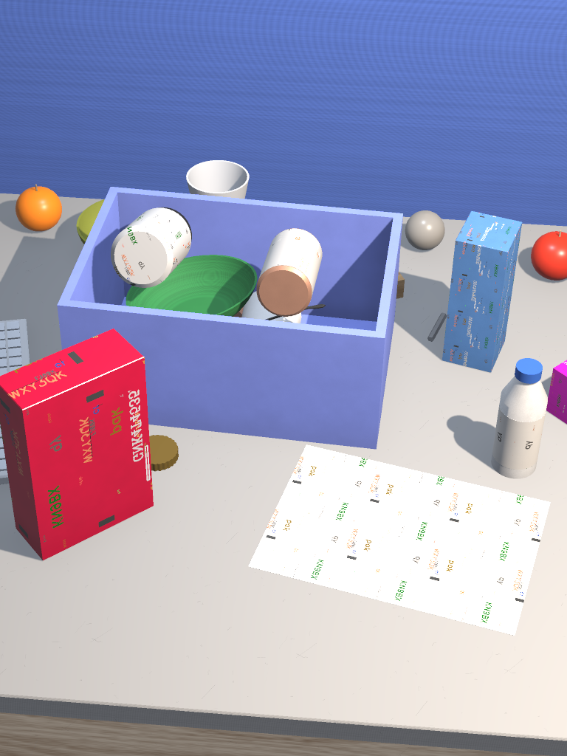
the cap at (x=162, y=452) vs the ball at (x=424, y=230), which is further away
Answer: ball
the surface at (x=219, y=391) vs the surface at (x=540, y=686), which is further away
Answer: surface at (x=219, y=391)
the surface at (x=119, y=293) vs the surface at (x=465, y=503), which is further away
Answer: surface at (x=119, y=293)
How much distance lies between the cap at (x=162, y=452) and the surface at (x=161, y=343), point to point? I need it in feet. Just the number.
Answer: 0.4
